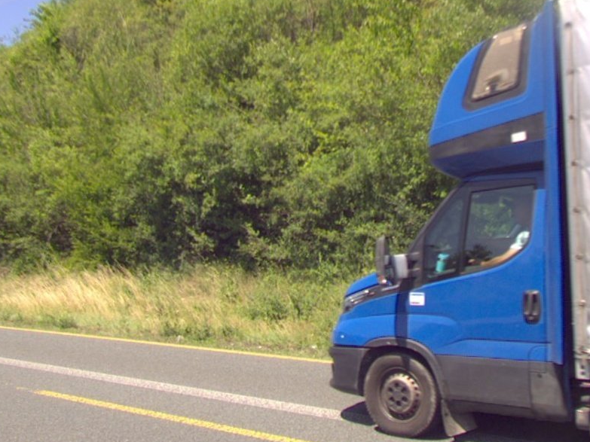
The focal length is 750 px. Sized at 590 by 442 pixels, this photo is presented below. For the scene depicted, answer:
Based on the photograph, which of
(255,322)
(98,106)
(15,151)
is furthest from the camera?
(15,151)

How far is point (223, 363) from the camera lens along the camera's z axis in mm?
10363

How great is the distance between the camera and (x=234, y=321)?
13205mm

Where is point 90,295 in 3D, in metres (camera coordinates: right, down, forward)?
(-5.05, 1.78, 18.32)

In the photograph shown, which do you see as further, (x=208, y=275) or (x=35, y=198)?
(x=35, y=198)

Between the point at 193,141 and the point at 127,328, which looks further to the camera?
the point at 193,141

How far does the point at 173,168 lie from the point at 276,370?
9.00m

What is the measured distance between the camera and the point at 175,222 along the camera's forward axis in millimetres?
18146

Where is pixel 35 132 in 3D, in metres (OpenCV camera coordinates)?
(-8.15, -2.67, 23.41)

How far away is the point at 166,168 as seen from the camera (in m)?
18.1

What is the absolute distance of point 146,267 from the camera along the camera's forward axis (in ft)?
62.5

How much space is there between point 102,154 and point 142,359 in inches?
392

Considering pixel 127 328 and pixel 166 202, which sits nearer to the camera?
pixel 127 328

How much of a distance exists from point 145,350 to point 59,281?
9.63m

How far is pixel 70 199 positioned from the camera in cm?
1983

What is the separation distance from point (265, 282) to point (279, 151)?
9.24 feet

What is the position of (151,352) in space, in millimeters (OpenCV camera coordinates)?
(-2272, 2006, 11698)

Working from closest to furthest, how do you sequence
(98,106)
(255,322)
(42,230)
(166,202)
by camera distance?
(255,322)
(166,202)
(98,106)
(42,230)

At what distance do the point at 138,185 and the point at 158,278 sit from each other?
2341 millimetres

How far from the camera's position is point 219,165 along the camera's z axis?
1705cm

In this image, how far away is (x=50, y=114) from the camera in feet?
80.3

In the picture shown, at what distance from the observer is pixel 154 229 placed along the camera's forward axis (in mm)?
18707

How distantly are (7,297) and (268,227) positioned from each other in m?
10.3
